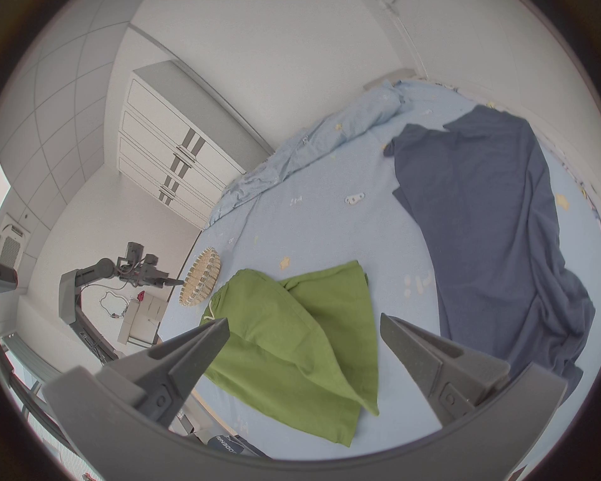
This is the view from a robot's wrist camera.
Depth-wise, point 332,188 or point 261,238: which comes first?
Looks like point 332,188.
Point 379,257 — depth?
Around 268 mm.
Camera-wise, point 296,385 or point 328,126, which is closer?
It looks like point 296,385 is nearer.
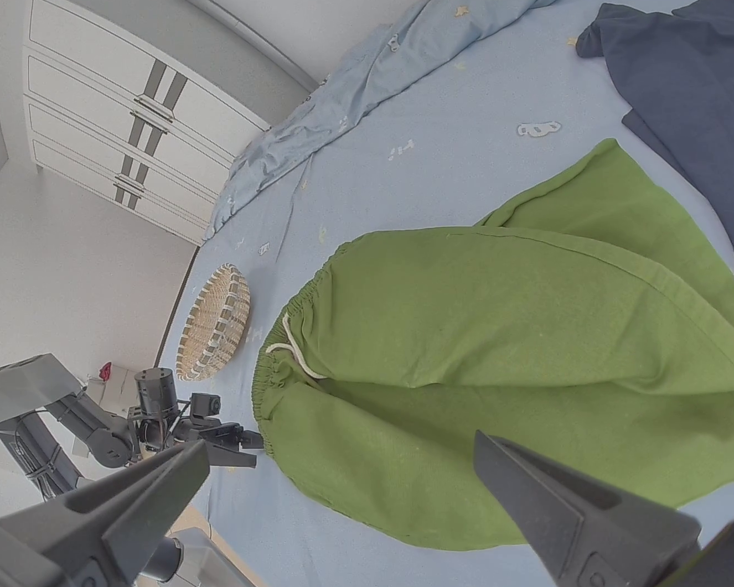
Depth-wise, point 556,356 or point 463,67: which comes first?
Looks like point 556,356.
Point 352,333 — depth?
Around 297 mm.
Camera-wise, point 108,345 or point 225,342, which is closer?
It looks like point 225,342 is nearer.
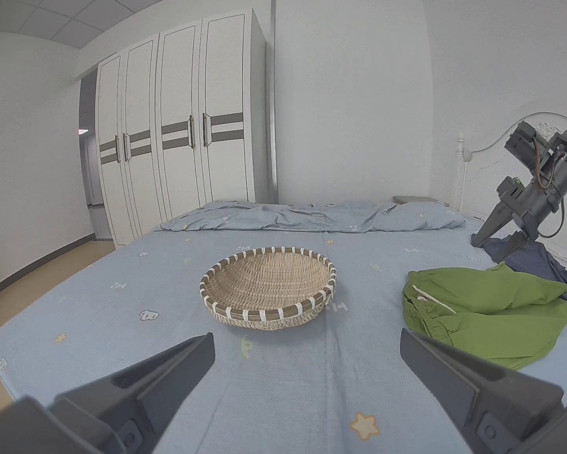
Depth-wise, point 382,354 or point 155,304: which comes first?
Looks like point 382,354.
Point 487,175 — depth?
Around 875 mm.
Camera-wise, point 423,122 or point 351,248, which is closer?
It looks like point 351,248 is nearer.
